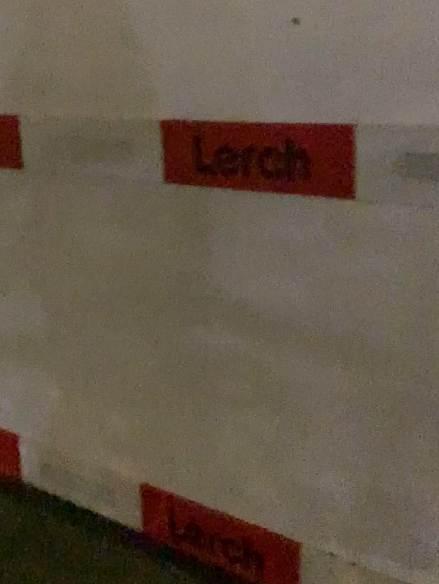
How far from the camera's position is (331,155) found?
1721 mm

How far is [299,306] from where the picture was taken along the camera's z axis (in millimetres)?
1902

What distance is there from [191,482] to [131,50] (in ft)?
3.63

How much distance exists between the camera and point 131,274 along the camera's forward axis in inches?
86.3

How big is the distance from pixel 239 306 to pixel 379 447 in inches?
17.2

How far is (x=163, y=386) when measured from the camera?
7.33ft

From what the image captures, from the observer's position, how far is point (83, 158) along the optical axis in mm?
2168

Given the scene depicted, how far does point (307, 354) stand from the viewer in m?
1.92

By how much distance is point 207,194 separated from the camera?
1971 millimetres

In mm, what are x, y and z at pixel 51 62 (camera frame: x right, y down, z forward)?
(-431, -588, 2158)

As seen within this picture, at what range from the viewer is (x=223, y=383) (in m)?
2.10

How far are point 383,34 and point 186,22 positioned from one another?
47cm

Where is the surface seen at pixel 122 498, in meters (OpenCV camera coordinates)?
(-0.27, 0.58, 2.41)

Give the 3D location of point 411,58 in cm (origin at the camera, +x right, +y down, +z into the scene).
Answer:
(35, -43, 159)

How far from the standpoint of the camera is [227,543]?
7.22 ft
